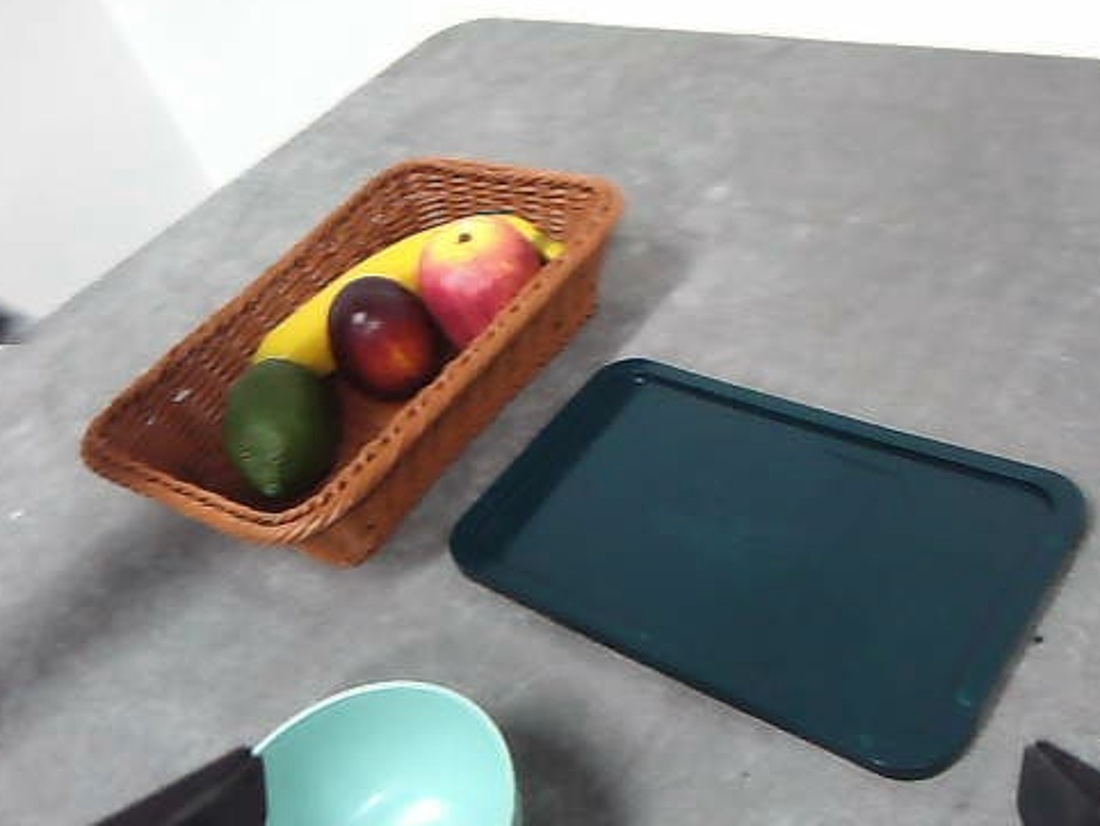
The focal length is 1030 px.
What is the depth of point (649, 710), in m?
0.429
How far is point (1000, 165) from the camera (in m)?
0.626
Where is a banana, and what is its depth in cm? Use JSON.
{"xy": [300, 338], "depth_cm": 58.1}
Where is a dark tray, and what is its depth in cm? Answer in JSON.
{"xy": [838, 573], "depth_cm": 44.8}
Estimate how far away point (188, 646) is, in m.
0.516
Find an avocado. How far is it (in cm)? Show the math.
Location: (281, 420)
Edges: (222, 428), (338, 428)
Apparent size = 338 - 222 = 116 px
Real size ~ 5.7 cm
Distance = focal length * real size / apparent size = 1030 * 5.7 / 116 = 50.6 cm
